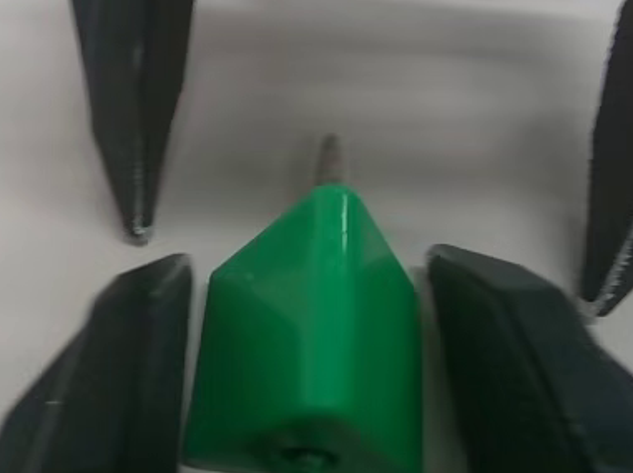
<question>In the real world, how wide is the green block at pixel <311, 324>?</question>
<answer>Around 2.9 cm</answer>
